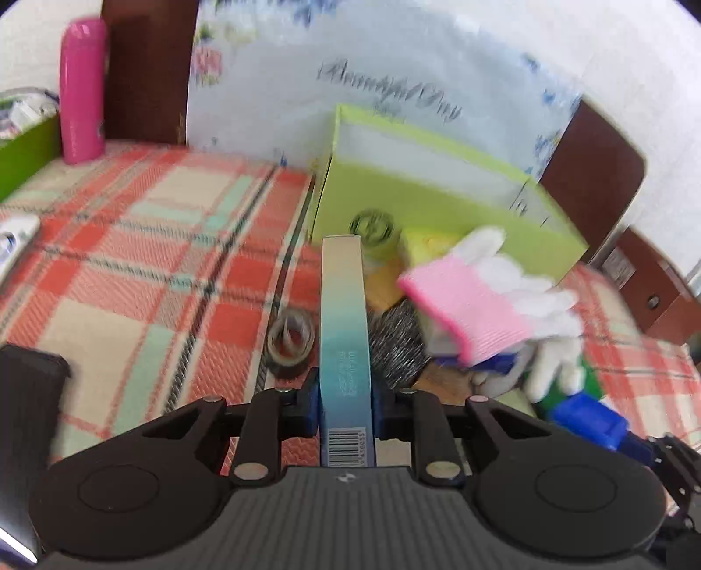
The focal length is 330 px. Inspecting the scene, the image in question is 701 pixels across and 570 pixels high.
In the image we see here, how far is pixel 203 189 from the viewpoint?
0.294 meters

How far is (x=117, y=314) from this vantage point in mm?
181

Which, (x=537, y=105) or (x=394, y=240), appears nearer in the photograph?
(x=394, y=240)

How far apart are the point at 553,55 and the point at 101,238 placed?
1.787 feet

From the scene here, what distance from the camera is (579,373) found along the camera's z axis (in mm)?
181

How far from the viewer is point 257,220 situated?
0.925 feet

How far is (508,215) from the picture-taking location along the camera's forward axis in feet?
0.805

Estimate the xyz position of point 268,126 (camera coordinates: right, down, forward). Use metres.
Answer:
(-0.093, -0.206, 0.348)

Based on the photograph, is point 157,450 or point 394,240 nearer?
point 157,450

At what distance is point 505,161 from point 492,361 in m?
0.305

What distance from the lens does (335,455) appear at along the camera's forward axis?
105mm

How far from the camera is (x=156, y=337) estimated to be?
18.2 cm

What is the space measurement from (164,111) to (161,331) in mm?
312

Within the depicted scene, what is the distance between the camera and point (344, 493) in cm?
5.4

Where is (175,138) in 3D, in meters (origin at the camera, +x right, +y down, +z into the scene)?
(-0.222, -0.207, 0.348)

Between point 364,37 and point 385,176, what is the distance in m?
0.196

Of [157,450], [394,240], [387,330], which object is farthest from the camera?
[394,240]

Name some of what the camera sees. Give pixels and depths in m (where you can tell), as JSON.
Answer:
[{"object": "pink-cuffed white glove", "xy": [482, 302], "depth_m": 0.179}, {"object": "long narrow box", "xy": [343, 333]}, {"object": "open green box", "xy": [442, 206], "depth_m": 0.243}, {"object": "table", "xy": [131, 262], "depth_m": 0.210}]
